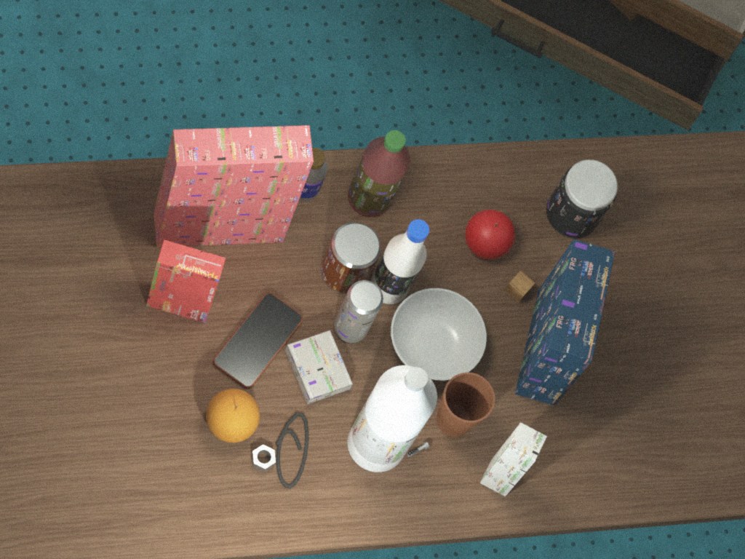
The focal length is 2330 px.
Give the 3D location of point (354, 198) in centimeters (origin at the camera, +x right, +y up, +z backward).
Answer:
(-2.7, 12.4, -354.8)

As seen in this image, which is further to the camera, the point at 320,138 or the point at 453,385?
the point at 320,138

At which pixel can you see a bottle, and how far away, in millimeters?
(392, 418), 3215 millimeters

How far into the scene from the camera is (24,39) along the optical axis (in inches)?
180.92

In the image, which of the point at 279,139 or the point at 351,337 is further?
the point at 351,337

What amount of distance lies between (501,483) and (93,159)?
1.437 metres

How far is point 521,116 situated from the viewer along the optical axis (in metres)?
4.729

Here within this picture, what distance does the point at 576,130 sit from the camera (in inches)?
186.58

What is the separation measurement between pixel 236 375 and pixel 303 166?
0.363 m

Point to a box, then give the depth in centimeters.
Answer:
(565, 322), 333.5 centimeters

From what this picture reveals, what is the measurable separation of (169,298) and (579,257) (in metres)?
0.601

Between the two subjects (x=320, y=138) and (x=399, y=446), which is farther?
(x=320, y=138)

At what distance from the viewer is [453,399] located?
347.4 centimetres

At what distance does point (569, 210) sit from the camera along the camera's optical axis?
3543mm

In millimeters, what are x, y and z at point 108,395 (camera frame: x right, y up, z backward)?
(-385, -170, -3403)

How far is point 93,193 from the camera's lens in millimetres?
3511

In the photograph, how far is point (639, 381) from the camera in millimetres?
3559

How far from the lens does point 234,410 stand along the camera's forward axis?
3.353 m

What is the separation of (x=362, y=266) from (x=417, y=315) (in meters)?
0.145
